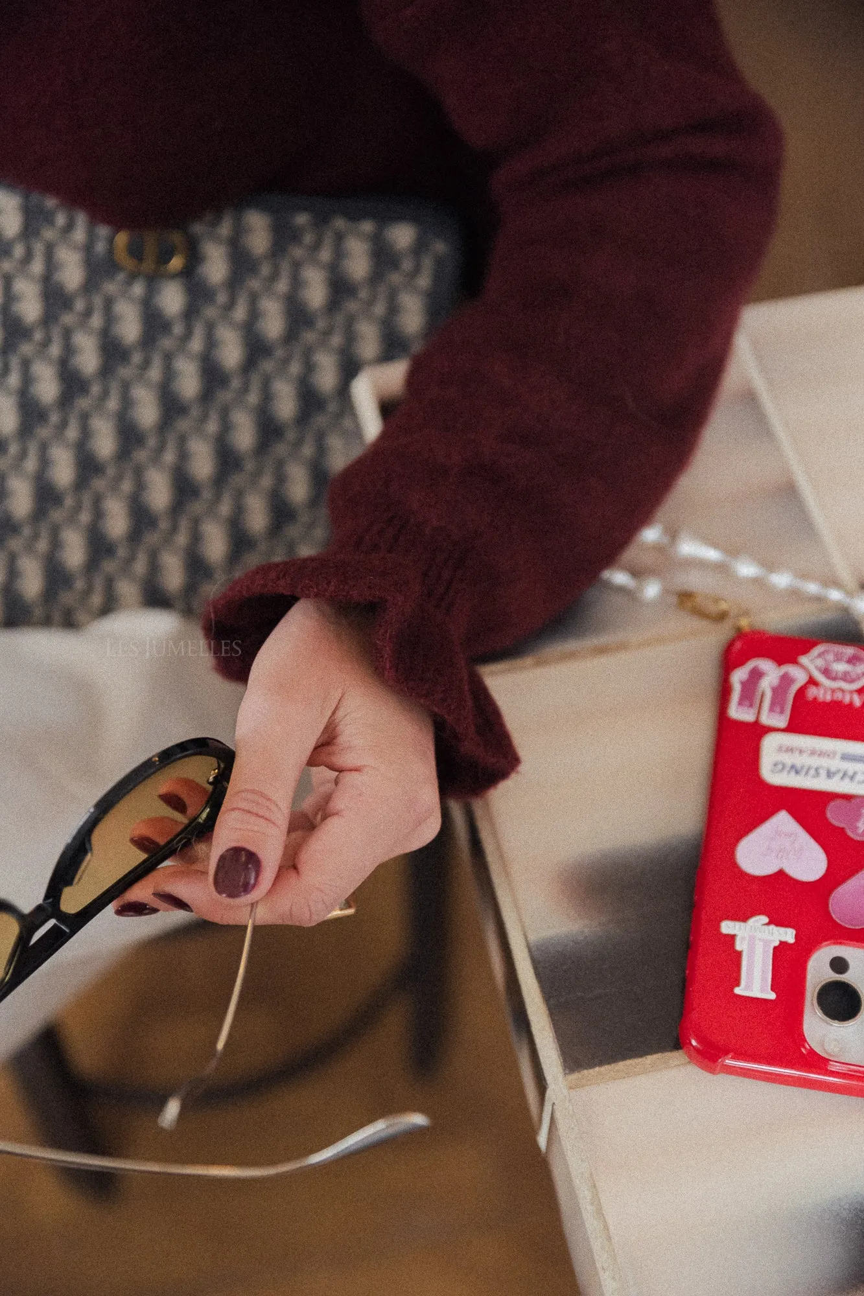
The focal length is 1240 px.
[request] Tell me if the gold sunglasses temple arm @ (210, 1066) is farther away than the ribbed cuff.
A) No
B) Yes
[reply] B) Yes
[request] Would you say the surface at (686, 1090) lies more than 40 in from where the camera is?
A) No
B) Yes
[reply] A) No
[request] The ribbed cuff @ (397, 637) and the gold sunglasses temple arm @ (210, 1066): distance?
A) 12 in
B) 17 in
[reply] A) 12 in
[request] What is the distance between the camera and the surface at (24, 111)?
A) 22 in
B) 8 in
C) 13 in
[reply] A) 22 in
